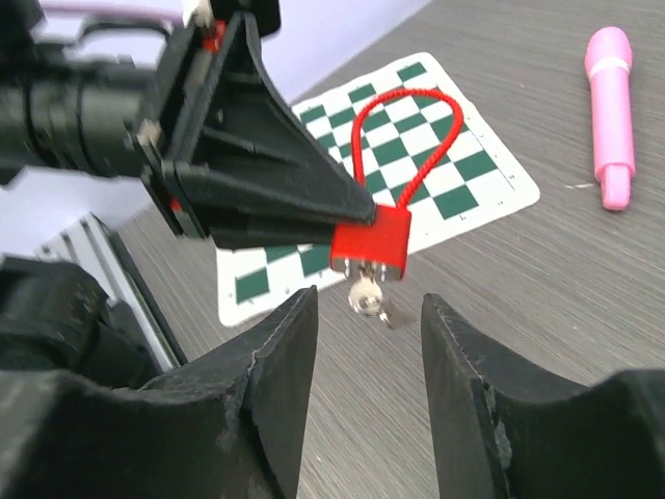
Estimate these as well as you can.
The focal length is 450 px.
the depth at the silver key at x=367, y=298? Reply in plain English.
The camera sees the silver key at x=367, y=298 at a depth of 19.5 cm.
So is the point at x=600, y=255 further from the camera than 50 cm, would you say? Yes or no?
no
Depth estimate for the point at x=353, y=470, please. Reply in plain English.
The point at x=353, y=470 appears at a camera distance of 32.0 cm.
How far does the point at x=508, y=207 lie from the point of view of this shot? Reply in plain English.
In this image, the depth of the point at x=508, y=207 is roughly 41.0 cm.
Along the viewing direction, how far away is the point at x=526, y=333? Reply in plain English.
In this image, the depth of the point at x=526, y=333 is roughly 33.2 cm.
